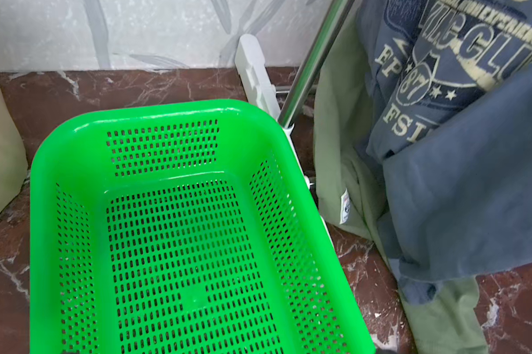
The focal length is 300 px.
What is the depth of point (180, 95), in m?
0.475
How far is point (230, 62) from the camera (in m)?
0.538
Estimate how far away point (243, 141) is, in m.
0.376
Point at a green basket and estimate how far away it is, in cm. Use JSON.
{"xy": [191, 287], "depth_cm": 34.2}
